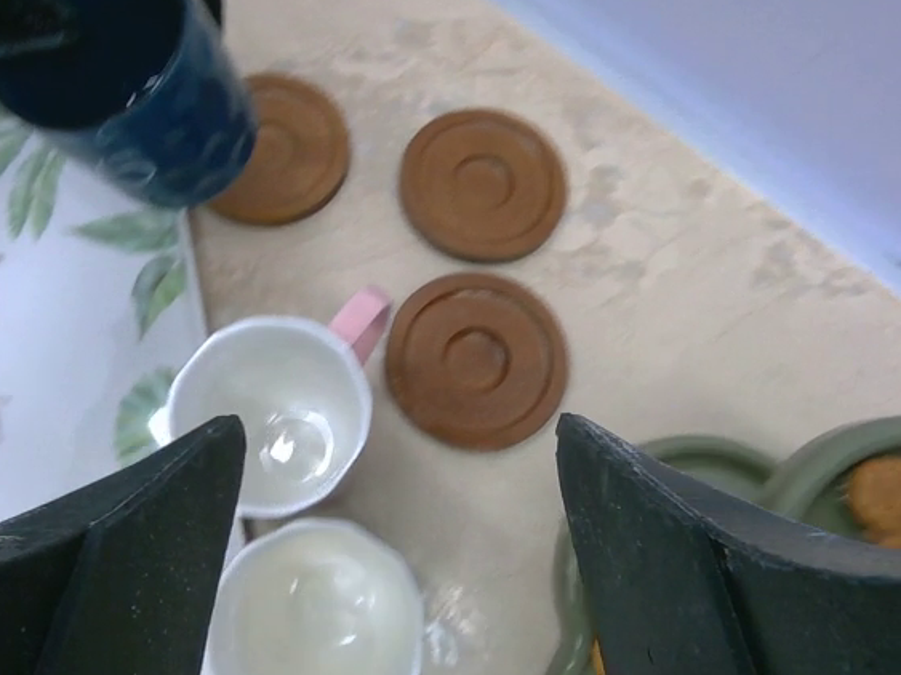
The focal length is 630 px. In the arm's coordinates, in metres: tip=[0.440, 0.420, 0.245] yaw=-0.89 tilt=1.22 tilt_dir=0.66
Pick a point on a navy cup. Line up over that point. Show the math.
Navy cup: at (144, 99)
Going straight down, the gripper lands at: (383, 516)
Error right in the picture ≈ -0.096 m
Error up in the picture ≈ 0.137 m
Picture right, in the arm's axes = (cos(yaw), sin(yaw)) = (cos(-0.89), sin(-0.89)) = (0.629, -0.777)
Picture up, in the arm's axes = (-sin(yaw), cos(yaw)) = (0.777, 0.629)
Move = error right × picture right + error up × picture up = -0.096 × (0.629, -0.777) + 0.137 × (0.777, 0.629) = (0.046, 0.161) m
Target = tip + move = (0.440, 0.420) + (0.046, 0.161) = (0.486, 0.581) m
Distance to move = √(0.046² + 0.161²) = 0.167 m
Lined up already (within 0.02 m)? 0.167 ≥ 0.02, so no
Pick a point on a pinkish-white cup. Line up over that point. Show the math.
Pinkish-white cup: at (287, 375)
Going straight down, the gripper lands at: (383, 516)
Error right in the picture ≈ -0.045 m
Error up in the picture ≈ 0.052 m
Picture right, in the arm's axes = (cos(yaw), sin(yaw)) = (cos(-0.89), sin(-0.89)) = (0.629, -0.777)
Picture up, in the arm's axes = (-sin(yaw), cos(yaw)) = (0.777, 0.629)
Move = error right × picture right + error up × picture up = -0.045 × (0.629, -0.777) + 0.052 × (0.777, 0.629) = (0.012, 0.068) m
Target = tip + move = (0.440, 0.420) + (0.012, 0.068) = (0.452, 0.488) m
Distance to move = √(0.012² + 0.068²) = 0.069 m
Lined up already (within 0.02 m)? 0.069 ≥ 0.02, so no
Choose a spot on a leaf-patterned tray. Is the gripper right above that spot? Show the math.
Leaf-patterned tray: at (42, 312)
Going straight down, the gripper lands at: (383, 516)
Error right in the picture ≈ -0.204 m
Error up in the picture ≈ 0.114 m
Picture right, in the arm's axes = (cos(yaw), sin(yaw)) = (cos(-0.89), sin(-0.89)) = (0.629, -0.777)
Picture up, in the arm's axes = (-sin(yaw), cos(yaw)) = (0.777, 0.629)
Move = error right × picture right + error up × picture up = -0.204 × (0.629, -0.777) + 0.114 × (0.777, 0.629) = (-0.040, 0.230) m
Target = tip + move = (0.440, 0.420) + (-0.040, 0.230) = (0.400, 0.650) m
Distance to move = √((-0.040)² + 0.230²) = 0.233 m
Lined up (within 0.02 m)? 0.233 ≥ 0.02, so no
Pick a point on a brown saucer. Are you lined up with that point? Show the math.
Brown saucer: at (476, 359)
Going straight down, the gripper lands at: (383, 516)
Error right in the picture ≈ 0.054 m
Error up in the picture ≈ 0.090 m
Picture right, in the arm's axes = (cos(yaw), sin(yaw)) = (cos(-0.89), sin(-0.89)) = (0.629, -0.777)
Picture up, in the arm's axes = (-sin(yaw), cos(yaw)) = (0.777, 0.629)
Move = error right × picture right + error up × picture up = 0.054 × (0.629, -0.777) + 0.090 × (0.777, 0.629) = (0.104, 0.015) m
Target = tip + move = (0.440, 0.420) + (0.104, 0.015) = (0.544, 0.435) m
Distance to move = √(0.104² + 0.015²) = 0.105 m
Lined up (within 0.02 m)? 0.105 ≥ 0.02, so no
